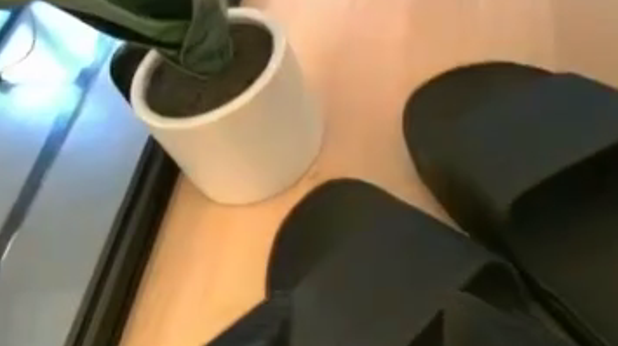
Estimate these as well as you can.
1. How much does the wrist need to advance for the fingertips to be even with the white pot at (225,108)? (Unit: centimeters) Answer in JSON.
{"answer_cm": 19.8}
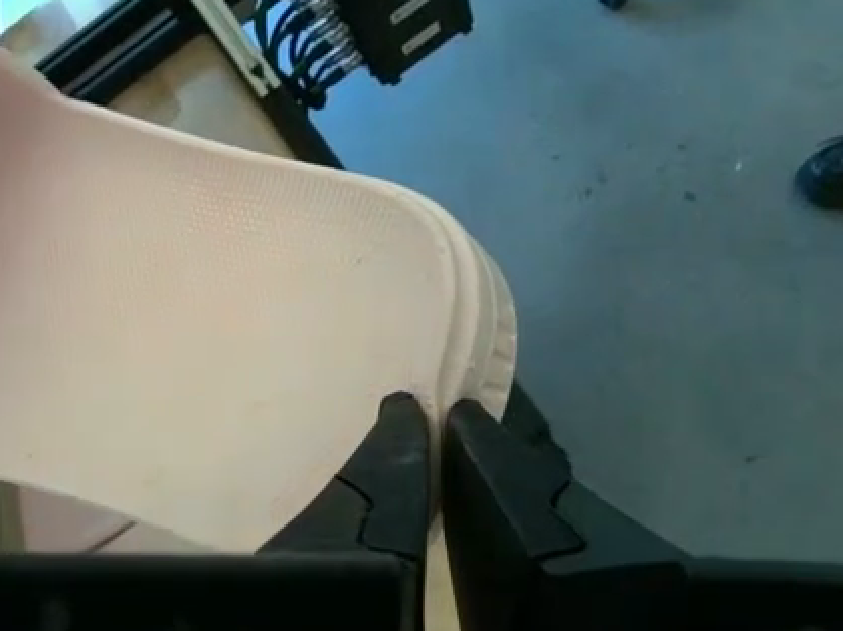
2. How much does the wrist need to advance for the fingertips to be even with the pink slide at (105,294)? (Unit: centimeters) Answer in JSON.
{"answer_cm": 6.4}
